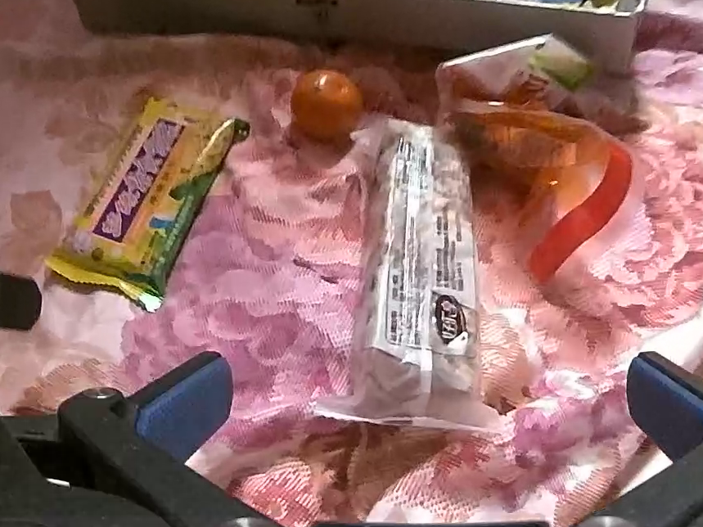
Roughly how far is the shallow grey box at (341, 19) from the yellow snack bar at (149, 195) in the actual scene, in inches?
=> 5
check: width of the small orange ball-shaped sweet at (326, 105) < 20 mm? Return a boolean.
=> False
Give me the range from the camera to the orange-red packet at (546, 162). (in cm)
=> 25
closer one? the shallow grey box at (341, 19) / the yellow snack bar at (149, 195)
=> yellow snack bar
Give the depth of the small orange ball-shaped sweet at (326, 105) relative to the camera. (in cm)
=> 28
